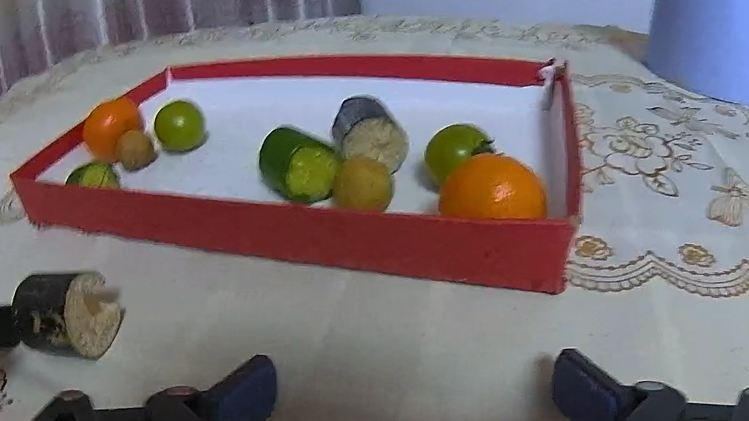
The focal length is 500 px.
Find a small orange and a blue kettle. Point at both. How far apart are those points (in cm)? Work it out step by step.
Small orange: at (488, 186), depth ≈ 18.5 cm
Blue kettle: at (725, 38), depth ≈ 36.6 cm
Difference across the image ≈ 30.6 cm
Depth difference = 36.6 - 18.5 = 18.1 cm
Distance = sqrt(difference across the image^2 + depth difference^2) = sqrt(30.6^2 + 18.1^2) = 35.6 cm
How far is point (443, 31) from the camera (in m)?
0.547
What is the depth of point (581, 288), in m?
0.196
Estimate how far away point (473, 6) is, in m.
1.127
